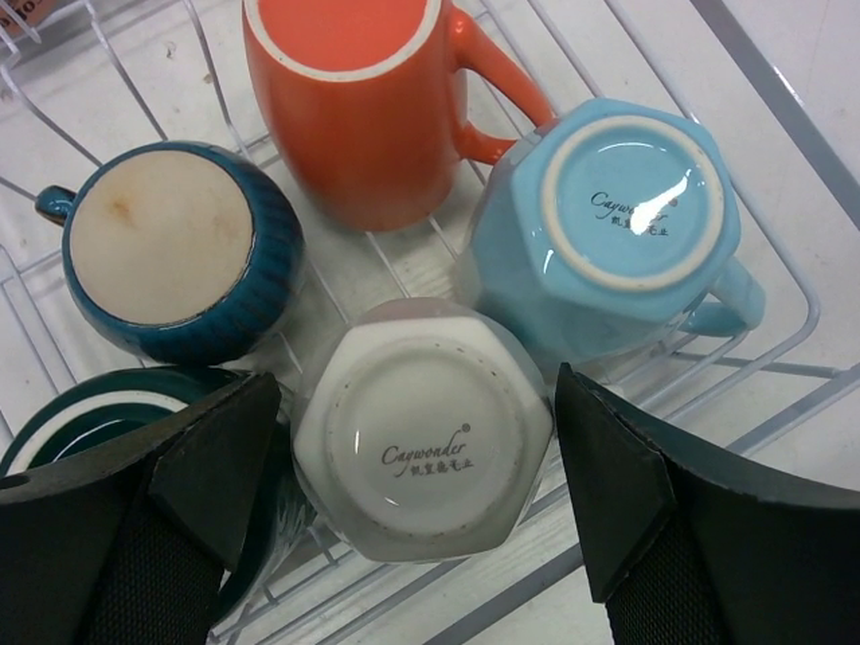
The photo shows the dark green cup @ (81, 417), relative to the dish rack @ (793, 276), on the left.
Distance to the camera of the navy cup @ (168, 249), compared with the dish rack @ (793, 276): closer.
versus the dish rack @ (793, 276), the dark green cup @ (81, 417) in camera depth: closer
